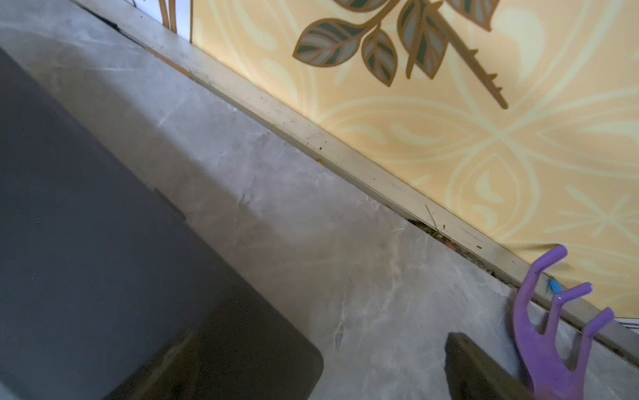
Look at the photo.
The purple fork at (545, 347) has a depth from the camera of 197 millimeters.
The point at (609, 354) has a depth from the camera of 231 millimeters.
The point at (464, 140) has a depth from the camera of 175 millimeters.
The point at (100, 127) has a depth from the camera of 140 millimeters.
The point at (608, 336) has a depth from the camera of 247 millimeters.
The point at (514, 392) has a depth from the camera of 69 millimeters.
